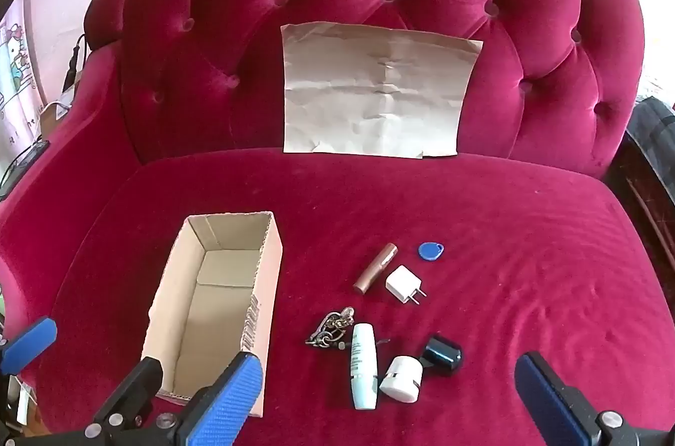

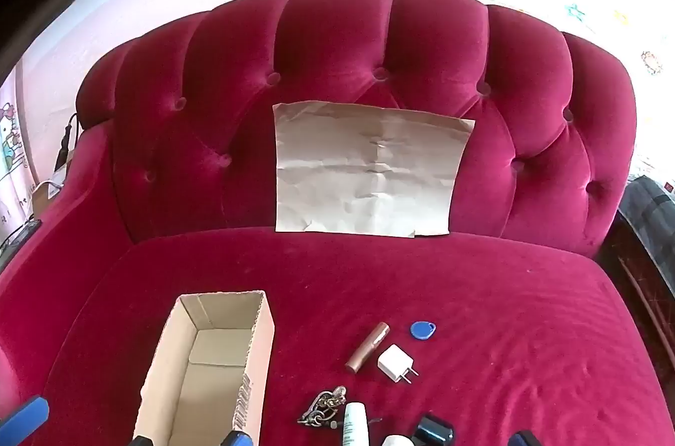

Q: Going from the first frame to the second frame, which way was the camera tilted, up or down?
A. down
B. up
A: B
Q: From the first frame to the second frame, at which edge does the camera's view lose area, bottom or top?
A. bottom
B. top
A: A
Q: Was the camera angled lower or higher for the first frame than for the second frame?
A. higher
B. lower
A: B
